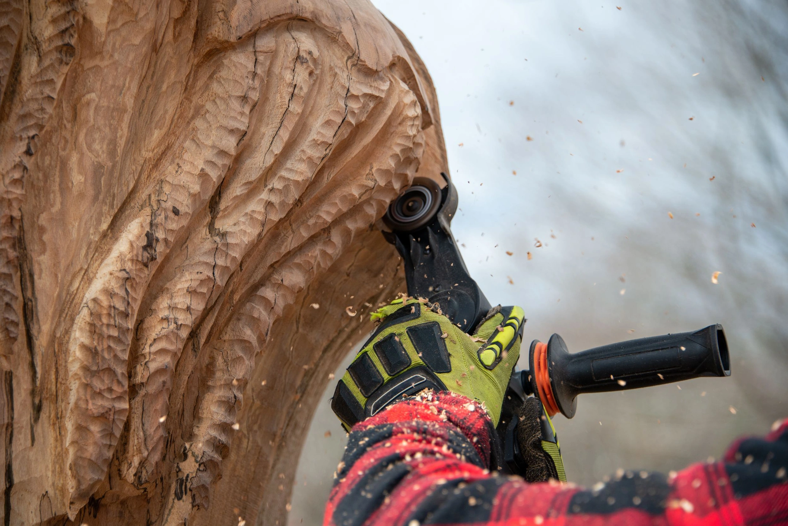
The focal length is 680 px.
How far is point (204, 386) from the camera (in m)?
0.44
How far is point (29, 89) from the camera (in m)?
0.36
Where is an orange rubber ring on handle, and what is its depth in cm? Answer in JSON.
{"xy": [544, 378], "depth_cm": 48.5}
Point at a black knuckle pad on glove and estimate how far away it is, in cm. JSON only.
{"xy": [430, 346], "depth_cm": 45.5}
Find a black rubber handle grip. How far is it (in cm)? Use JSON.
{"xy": [634, 364], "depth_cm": 45.9}
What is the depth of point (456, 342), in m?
0.46
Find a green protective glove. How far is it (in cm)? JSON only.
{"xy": [429, 360], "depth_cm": 44.9}
